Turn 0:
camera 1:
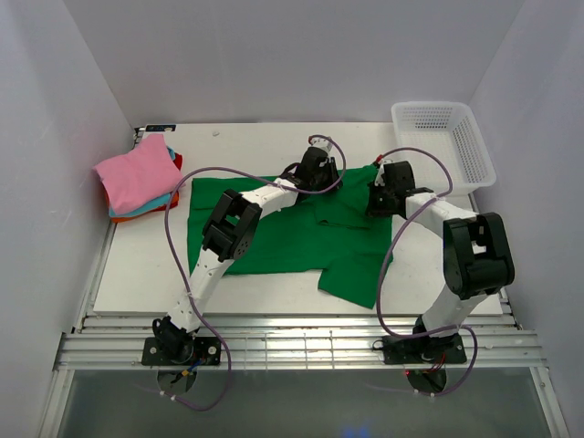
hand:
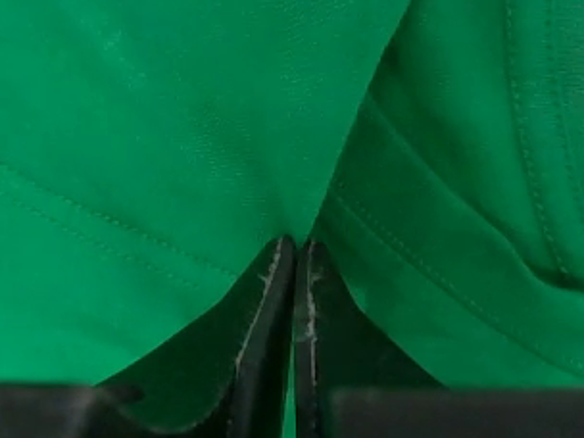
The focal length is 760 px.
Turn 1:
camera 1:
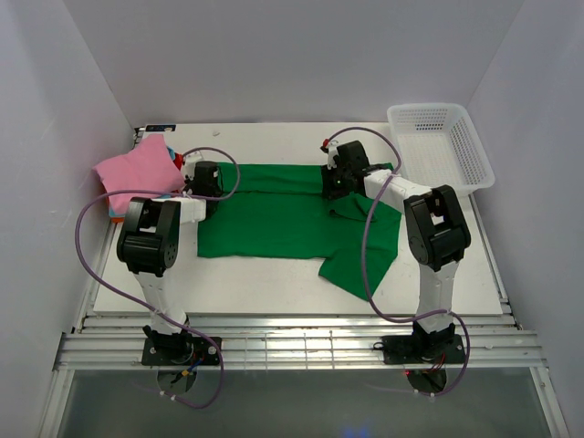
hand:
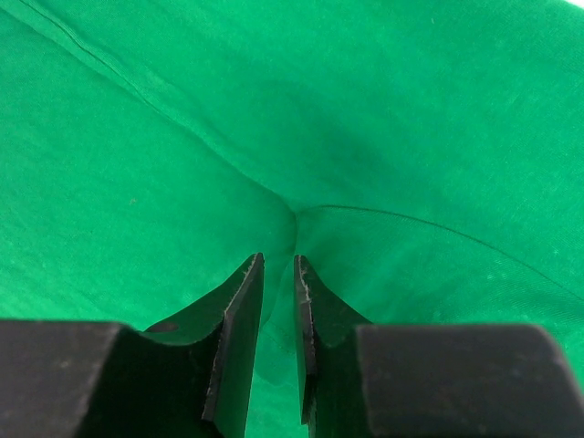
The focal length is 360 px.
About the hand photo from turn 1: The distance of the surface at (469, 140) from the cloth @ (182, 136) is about 134 millimetres.
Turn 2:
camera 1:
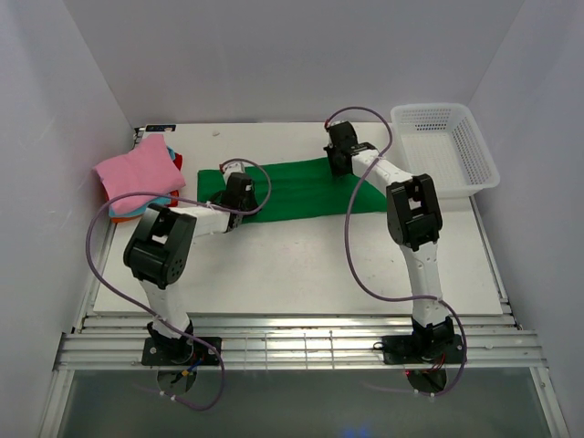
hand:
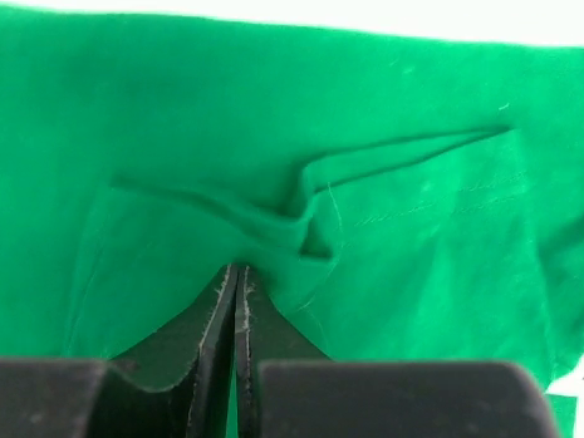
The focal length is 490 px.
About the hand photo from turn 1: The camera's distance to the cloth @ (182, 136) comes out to 178 millimetres.
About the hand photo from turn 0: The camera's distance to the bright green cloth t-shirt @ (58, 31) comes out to 175 millimetres.
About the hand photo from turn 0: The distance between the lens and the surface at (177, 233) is 184 millimetres.
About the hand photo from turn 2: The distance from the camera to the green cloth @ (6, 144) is 148 millimetres.
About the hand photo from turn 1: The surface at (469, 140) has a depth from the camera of 152 millimetres.
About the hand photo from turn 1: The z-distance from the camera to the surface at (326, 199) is 169 millimetres.
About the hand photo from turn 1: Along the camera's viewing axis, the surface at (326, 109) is 161 millimetres out.
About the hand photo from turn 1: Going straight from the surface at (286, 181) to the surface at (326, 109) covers 38 millimetres.
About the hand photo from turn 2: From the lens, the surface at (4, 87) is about 145 millimetres away.
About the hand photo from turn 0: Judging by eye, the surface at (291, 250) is 142 millimetres from the camera.
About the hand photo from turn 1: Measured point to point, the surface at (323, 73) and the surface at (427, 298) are 114 millimetres apart.
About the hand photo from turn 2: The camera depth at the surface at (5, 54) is 143 millimetres.
